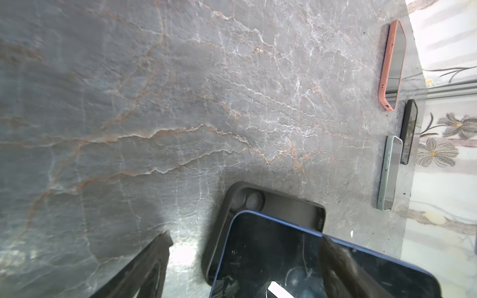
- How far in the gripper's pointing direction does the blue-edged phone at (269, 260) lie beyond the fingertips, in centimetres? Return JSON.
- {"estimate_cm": 1.0}
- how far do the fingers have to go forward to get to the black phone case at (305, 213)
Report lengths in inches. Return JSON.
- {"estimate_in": 3.0}
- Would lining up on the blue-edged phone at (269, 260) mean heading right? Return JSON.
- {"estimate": true}
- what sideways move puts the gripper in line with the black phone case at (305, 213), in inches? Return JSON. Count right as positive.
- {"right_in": 2.8}
